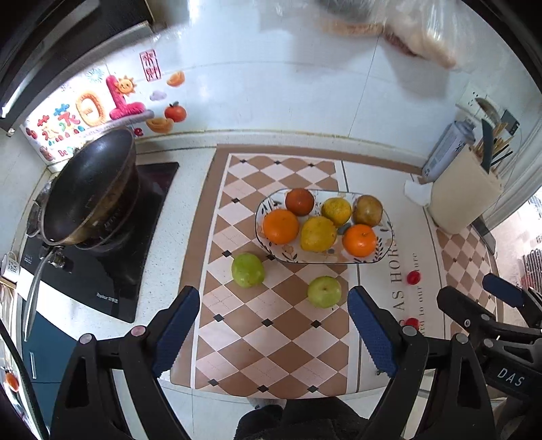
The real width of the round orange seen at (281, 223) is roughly 2.5 inches.
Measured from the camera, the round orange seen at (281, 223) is 13.7 inches away.
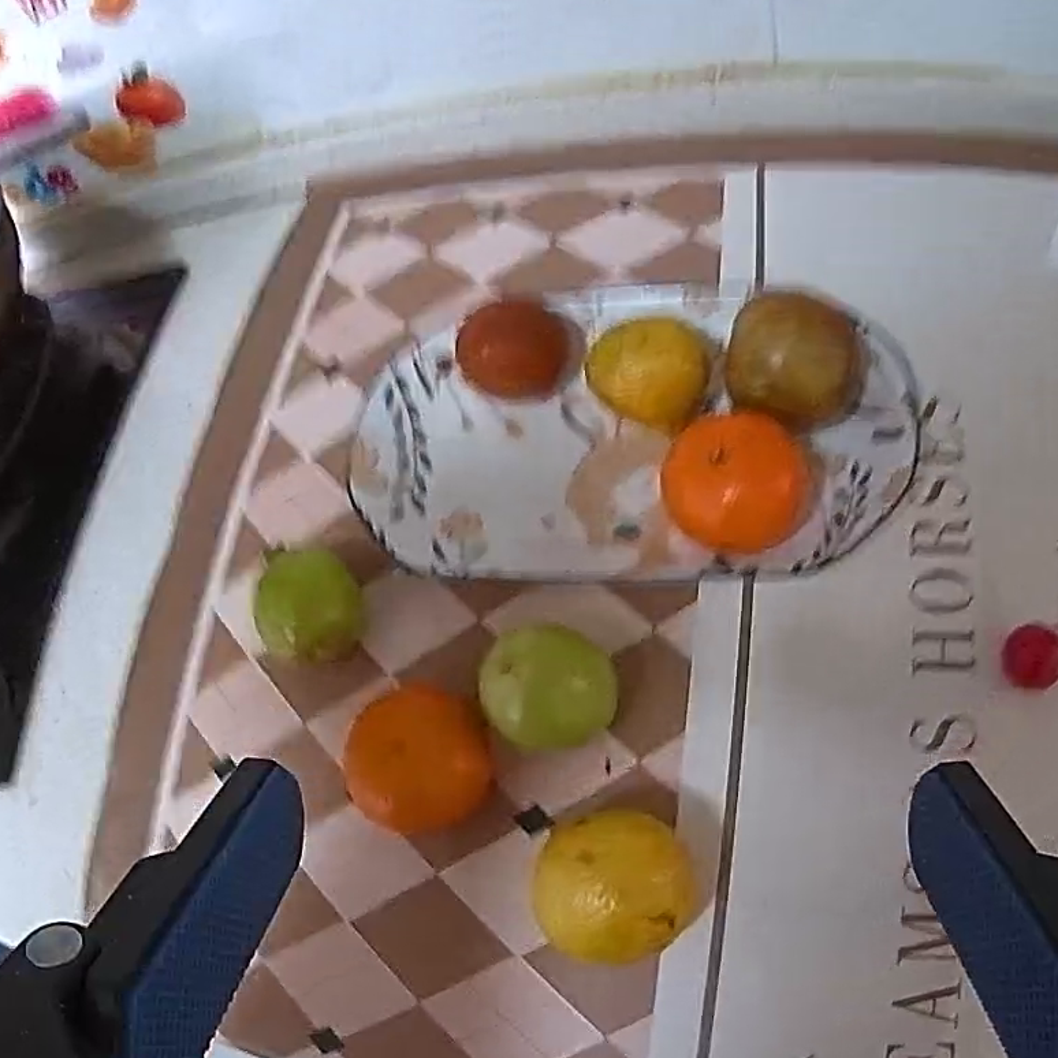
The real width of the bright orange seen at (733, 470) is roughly 2.5 inches.
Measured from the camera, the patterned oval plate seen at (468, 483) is 16.6 inches away.
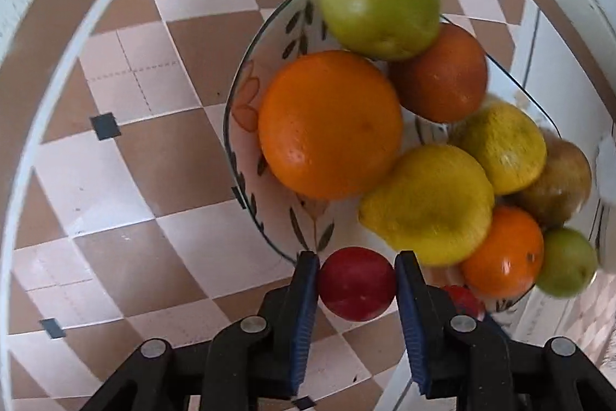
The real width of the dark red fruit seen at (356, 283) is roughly 1.1 inches.
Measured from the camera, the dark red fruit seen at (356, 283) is 4.4 inches away.
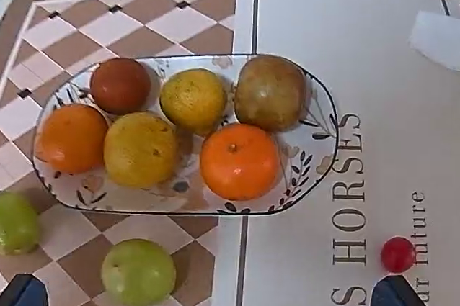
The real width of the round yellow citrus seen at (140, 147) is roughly 2.3 inches.
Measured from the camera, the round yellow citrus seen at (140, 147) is 13.6 inches away.
